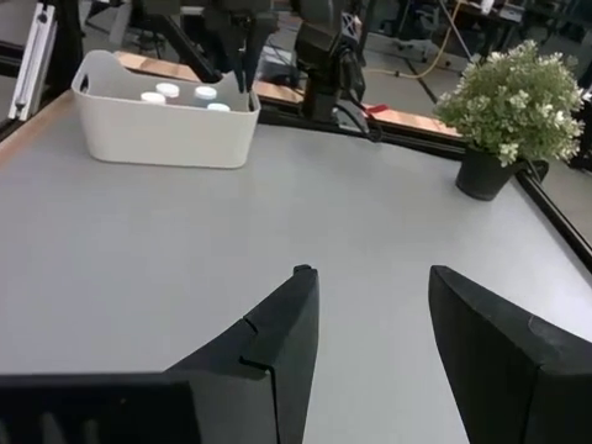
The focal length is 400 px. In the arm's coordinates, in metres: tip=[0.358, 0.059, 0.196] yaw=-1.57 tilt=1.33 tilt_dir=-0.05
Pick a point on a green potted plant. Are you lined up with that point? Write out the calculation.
Green potted plant: at (514, 98)
Where the gripper would land, going straight down: below the picture
Error right in the picture ≈ 0.200 m
Error up in the picture ≈ 0.391 m
Picture right, in the arm's axes = (cos(yaw), sin(yaw)) = (cos(-1.57), sin(-1.57)) = (0.001, -1.000)
Picture up, in the arm's axes = (-sin(yaw), cos(yaw)) = (1.000, 0.001)
Move = error right × picture right + error up × picture up = 0.200 × (0.001, -1.000) + 0.391 × (1.000, 0.001) = (0.391, -0.200) m
Target = tip + move = (0.358, 0.059) + (0.391, -0.200) = (0.749, -0.141) m
Length of the move = √(0.391² + (-0.200)²) = 0.439 m
Lined up (within 0.02 m)? 0.439 ≥ 0.02, so no
